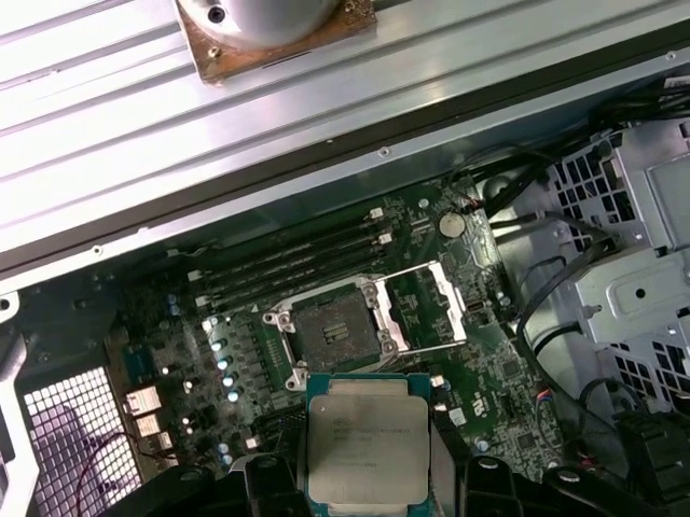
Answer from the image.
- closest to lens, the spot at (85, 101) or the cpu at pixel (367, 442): the cpu at pixel (367, 442)
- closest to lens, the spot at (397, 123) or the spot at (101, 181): the spot at (397, 123)
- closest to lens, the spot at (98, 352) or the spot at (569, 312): the spot at (98, 352)
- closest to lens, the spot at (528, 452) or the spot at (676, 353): the spot at (676, 353)
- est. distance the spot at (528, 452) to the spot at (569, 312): 4.6 inches
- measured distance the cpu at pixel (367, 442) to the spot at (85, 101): 14.8 inches
